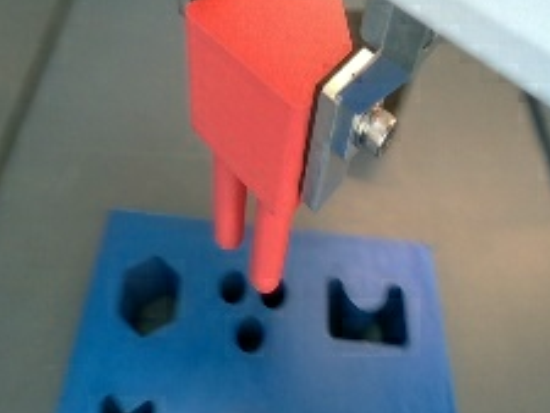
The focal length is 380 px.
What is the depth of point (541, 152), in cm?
36.2
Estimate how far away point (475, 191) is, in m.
0.34
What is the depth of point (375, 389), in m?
0.22
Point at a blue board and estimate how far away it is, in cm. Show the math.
Position in the image: (343, 367)
Endpoints: (72, 362), (446, 362)
Size in pixels = 446 - 72 = 374 px
Actual size ≈ 22.7 cm
Depth = focal length · actual size / size in pixels = 380 · 22.7 / 374 = 23.1 cm
